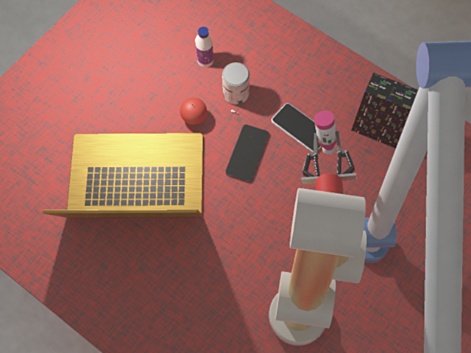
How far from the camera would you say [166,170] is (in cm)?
182.8

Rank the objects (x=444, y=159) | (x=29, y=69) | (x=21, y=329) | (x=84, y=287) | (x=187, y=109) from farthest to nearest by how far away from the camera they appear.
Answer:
(x=21, y=329) > (x=29, y=69) > (x=187, y=109) > (x=84, y=287) > (x=444, y=159)

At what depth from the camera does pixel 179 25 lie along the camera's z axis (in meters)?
2.020

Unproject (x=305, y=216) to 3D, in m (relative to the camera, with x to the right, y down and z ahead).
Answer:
(0.121, 0.069, 1.167)

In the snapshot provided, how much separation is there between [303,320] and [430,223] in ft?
1.603

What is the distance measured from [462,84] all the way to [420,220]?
2.533ft

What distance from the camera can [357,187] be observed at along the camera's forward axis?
1.823 m

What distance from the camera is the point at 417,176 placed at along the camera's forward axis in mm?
1834

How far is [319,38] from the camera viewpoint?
2.002 m

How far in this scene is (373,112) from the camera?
175.3 centimetres

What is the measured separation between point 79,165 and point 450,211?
1.087 m

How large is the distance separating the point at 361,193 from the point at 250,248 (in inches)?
13.16

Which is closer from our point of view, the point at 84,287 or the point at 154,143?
the point at 84,287

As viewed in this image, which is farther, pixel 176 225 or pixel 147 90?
pixel 147 90

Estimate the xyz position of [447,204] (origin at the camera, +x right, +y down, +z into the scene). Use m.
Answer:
(0.330, 0.043, 1.060)

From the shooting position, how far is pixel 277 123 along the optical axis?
1887mm

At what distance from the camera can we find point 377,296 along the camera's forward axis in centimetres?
171.1
